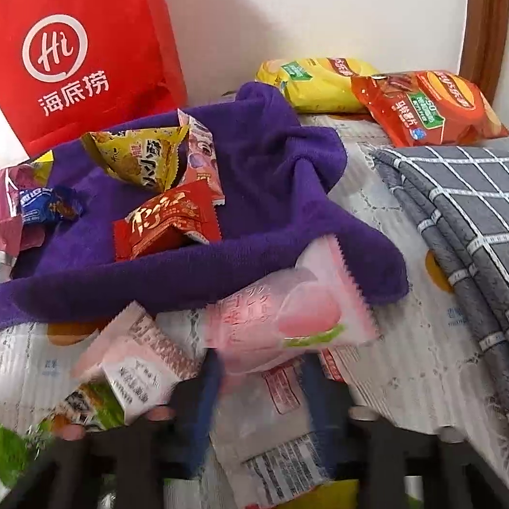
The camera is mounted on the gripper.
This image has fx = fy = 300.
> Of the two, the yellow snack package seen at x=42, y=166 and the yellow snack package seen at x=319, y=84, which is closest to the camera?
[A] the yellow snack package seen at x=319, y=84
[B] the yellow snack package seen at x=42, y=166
[B]
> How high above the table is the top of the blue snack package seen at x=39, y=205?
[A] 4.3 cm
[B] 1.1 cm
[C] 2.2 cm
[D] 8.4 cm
[A]
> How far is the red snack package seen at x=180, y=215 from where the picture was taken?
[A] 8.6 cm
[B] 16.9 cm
[B]
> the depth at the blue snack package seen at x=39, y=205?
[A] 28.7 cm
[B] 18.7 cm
[B]
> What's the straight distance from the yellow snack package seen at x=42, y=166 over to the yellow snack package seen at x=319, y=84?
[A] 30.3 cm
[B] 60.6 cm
[A]
